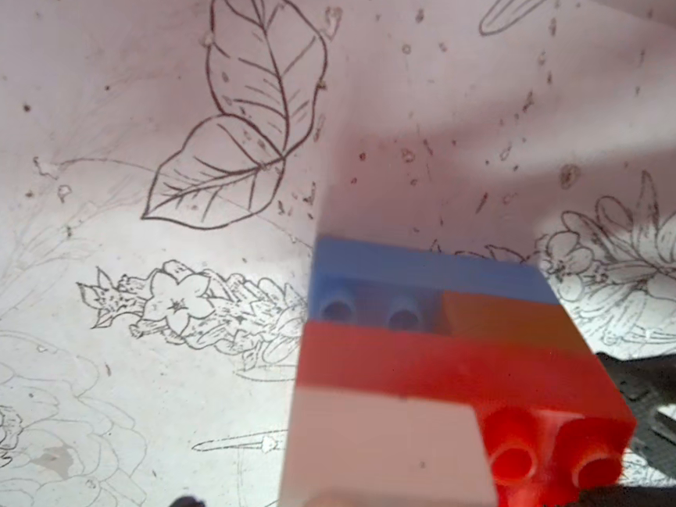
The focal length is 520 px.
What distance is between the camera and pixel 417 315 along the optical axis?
118 mm

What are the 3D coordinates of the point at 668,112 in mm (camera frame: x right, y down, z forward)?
(84, -34, 125)

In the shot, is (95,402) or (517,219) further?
(95,402)

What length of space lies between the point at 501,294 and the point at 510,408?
1.51 inches

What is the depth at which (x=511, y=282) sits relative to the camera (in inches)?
5.24

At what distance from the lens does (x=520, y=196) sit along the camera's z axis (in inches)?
5.38

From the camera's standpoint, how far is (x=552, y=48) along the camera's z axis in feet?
0.395

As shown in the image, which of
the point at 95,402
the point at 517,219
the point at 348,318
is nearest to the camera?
the point at 348,318

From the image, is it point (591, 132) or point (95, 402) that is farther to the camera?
point (95, 402)

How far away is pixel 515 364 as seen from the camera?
10.4 centimetres

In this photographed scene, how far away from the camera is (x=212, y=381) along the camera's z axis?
0.167m

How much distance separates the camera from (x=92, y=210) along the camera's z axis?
145 mm

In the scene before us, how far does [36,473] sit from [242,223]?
0.113 m

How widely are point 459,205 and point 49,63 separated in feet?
0.343

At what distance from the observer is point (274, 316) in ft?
0.511

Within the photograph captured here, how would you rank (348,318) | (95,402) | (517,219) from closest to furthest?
(348,318) → (517,219) → (95,402)

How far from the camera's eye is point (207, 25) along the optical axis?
12.3cm

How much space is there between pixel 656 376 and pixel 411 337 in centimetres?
5.7

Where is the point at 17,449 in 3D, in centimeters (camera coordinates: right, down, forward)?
(-10.2, 5.9, 18.2)

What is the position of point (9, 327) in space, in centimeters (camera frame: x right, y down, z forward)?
(-9.3, 2.0, 16.2)

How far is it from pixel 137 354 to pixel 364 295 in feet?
0.258

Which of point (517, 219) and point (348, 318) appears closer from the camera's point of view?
point (348, 318)
